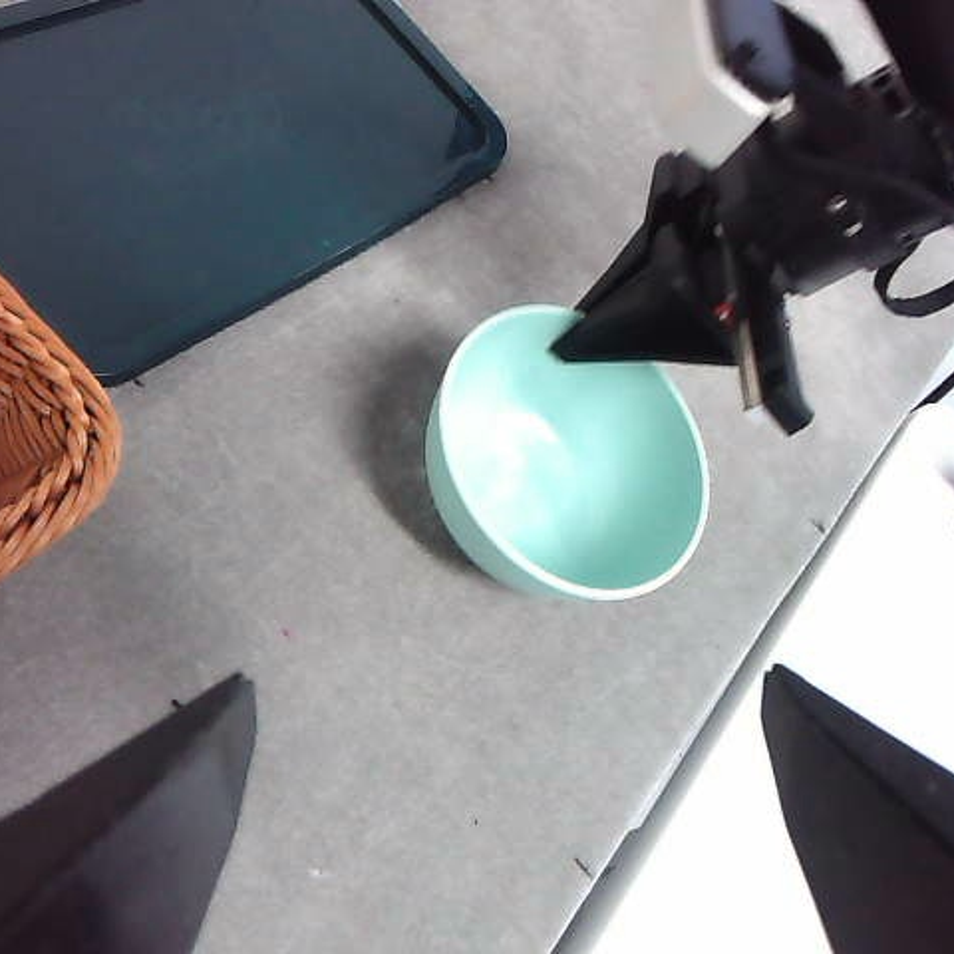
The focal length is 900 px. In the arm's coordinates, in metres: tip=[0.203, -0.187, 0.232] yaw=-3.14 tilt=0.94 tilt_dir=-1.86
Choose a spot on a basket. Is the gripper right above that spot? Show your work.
Basket: pixel (4, 432)
Spot straight below the gripper: (278, 878)
Offset right in the picture ≈ -0.106 m
Offset up in the picture ≈ 0.116 m
Picture right, in the arm's axes = (cos(yaw), sin(yaw)) = (cos(-3.14), sin(-3.14)) = (-1.000, -0.002)
Picture up, in the arm's axes = (-sin(yaw), cos(yaw)) = (0.002, -1.000)
Move = offset right * picture right + offset up * picture up = -0.106 * (-1.000, -0.002) + 0.116 * (0.002, -1.000) = (0.106, -0.116) m
Target = tip + move = (0.203, -0.187) + (0.106, -0.116) = (0.309, -0.303) m
Distance to move = sqrt(0.106^2 + (-0.116)^2) = 0.157 m
Lined up (within 0.02 m)? 0.157 >= 0.02, so no
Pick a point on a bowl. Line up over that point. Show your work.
Bowl: pixel (565, 468)
Spot straight below the gripper: (278, 878)
Offset right in the picture ≈ 0.105 m
Offset up in the picture ≈ 0.176 m
Picture right, in the arm's axes = (cos(yaw), sin(yaw)) = (cos(-3.14), sin(-3.14)) = (-1.000, -0.002)
Picture up, in the arm's axes = (-sin(yaw), cos(yaw)) = (0.002, -1.000)
Move = offset right * picture right + offset up * picture up = 0.105 * (-1.000, -0.002) + 0.176 * (0.002, -1.000) = (-0.105, -0.176) m
Target = tip + move = (0.203, -0.187) + (-0.105, -0.176) = (0.098, -0.363) m
Distance to move = sqrt((-0.105)^2 + (-0.176)^2) = 0.205 m
Lined up to begin with (within 0.02 m)? 0.205 >= 0.02, so no
